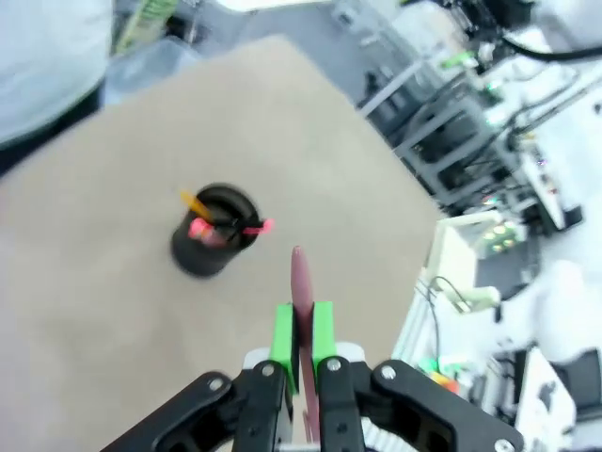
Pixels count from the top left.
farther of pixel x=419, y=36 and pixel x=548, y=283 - Pixel x=419, y=36
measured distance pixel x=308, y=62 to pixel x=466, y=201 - 2176 mm
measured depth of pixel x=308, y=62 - 739 mm
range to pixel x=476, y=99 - 1943 mm
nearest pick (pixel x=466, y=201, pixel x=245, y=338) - Pixel x=245, y=338
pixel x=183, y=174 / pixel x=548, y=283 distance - 741 mm
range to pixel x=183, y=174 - 467 mm
